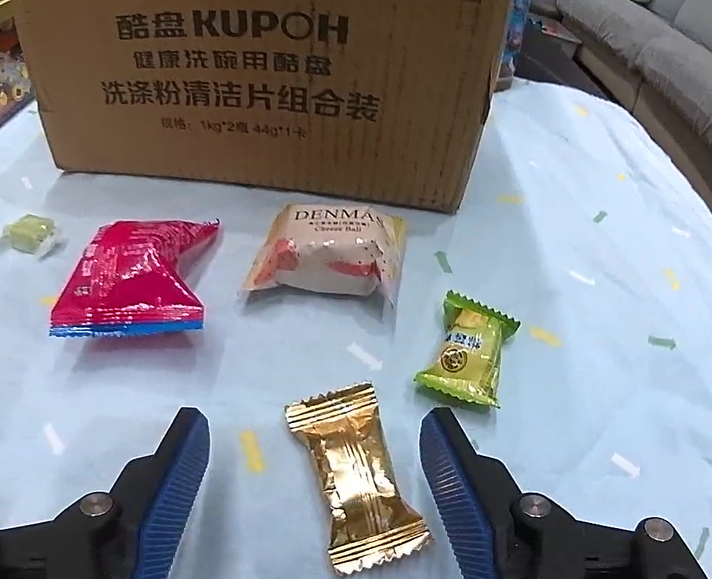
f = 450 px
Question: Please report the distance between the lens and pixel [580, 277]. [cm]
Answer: approx. 20.5 centimeters

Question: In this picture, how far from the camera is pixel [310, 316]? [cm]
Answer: approx. 17.4 centimeters

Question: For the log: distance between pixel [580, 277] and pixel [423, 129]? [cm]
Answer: approx. 10.4 centimeters

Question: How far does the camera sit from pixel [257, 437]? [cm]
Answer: approx. 13.9 centimeters

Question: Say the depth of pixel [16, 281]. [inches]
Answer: approx. 6.7 inches

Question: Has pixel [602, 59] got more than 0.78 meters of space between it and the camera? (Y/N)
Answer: Y

